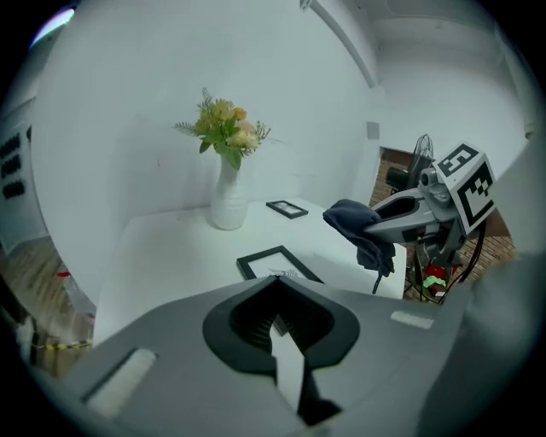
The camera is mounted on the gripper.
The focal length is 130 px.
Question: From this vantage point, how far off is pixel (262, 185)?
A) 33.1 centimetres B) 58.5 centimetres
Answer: B

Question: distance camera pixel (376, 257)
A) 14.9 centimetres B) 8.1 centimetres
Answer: A

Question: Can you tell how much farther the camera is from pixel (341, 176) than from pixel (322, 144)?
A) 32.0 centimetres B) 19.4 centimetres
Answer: A

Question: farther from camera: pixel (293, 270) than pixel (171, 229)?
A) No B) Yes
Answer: A

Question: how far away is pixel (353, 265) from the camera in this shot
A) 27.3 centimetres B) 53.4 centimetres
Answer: A

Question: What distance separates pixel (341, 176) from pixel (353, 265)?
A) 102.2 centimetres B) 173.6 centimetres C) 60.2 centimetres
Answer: A

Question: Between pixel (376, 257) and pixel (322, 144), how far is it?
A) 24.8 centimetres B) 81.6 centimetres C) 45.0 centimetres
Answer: B

